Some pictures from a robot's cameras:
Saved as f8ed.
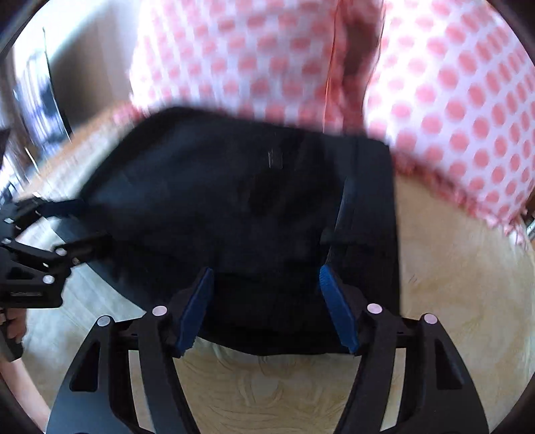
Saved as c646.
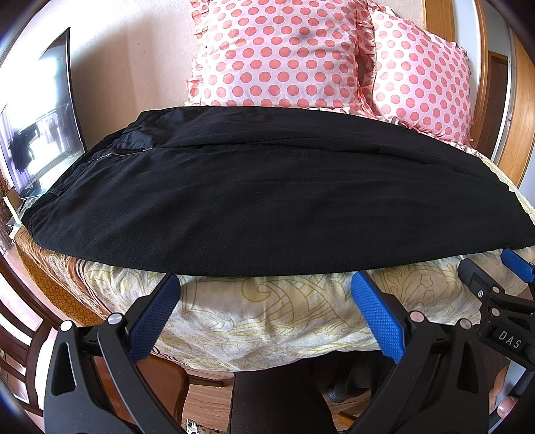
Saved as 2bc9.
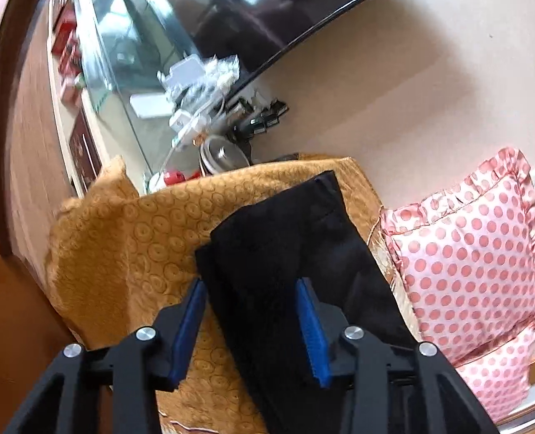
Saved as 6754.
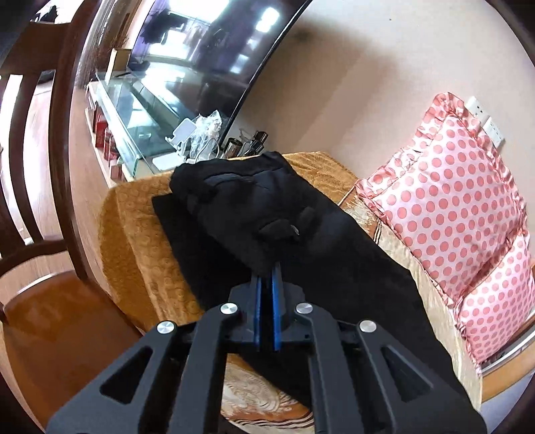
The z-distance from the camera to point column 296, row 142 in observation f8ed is 19.1 centimeters.
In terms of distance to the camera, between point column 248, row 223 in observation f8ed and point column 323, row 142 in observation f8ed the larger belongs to point column 323, row 142 in observation f8ed.
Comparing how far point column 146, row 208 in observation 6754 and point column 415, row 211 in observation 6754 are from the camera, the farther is point column 415, row 211 in observation 6754.
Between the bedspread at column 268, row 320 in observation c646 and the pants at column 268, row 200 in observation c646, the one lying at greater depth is the pants.
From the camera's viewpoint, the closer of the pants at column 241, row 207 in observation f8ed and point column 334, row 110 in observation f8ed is the pants at column 241, row 207 in observation f8ed.
